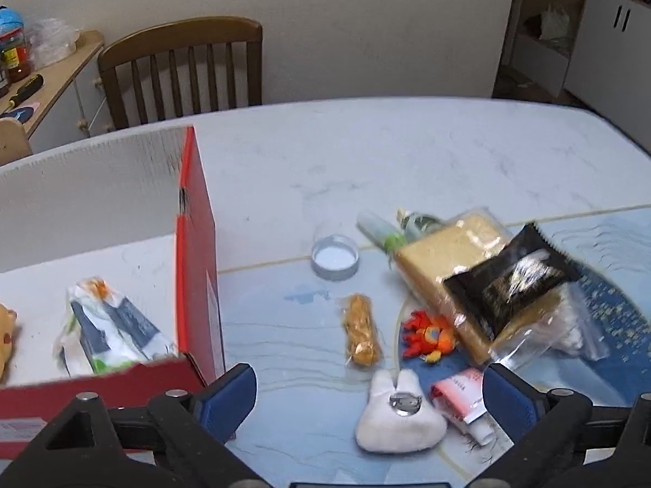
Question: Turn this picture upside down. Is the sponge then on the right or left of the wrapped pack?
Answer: Left.

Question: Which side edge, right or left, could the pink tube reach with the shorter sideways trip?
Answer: Right.

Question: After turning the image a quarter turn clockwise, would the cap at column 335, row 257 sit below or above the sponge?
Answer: Above.

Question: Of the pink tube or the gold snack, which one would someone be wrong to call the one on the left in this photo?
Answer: The pink tube.

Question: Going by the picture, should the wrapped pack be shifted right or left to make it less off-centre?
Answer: Right.

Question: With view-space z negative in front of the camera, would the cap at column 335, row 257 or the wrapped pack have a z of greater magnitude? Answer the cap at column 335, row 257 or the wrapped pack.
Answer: The cap.

